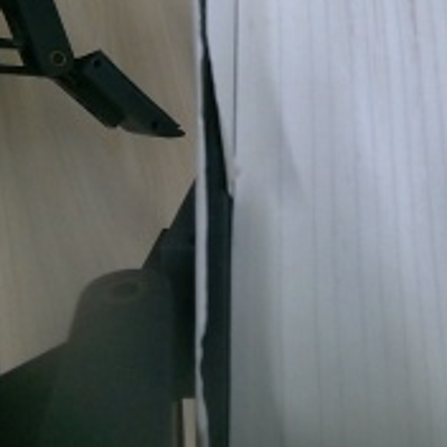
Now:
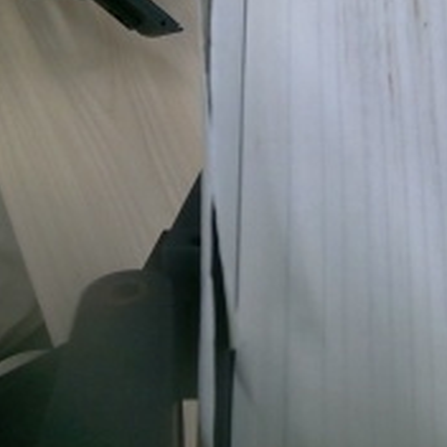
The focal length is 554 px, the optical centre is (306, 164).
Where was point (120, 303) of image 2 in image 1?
on the gripper
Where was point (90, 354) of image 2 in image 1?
on the gripper
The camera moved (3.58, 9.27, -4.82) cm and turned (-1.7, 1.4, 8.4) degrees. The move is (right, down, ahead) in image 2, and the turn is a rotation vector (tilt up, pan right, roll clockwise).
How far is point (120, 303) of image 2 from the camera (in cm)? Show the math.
Same point in image 1: it moves with the camera, so can't triangulate
Depth ≈ 7.0 cm
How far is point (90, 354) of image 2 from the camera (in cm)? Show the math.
Same point in image 1: it moves with the camera, so can't triangulate
Depth ≈ 6.2 cm
